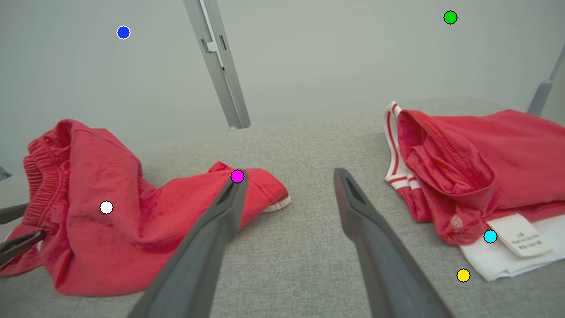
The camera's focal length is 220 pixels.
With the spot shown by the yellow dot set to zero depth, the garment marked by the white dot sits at 3.4 cm.
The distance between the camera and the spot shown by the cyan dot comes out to 15.5 cm.
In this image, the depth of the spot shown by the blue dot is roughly 57.0 cm.
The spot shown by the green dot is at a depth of 53.5 cm.
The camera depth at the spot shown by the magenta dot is 10.0 cm.
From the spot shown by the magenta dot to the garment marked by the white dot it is 15.3 cm.
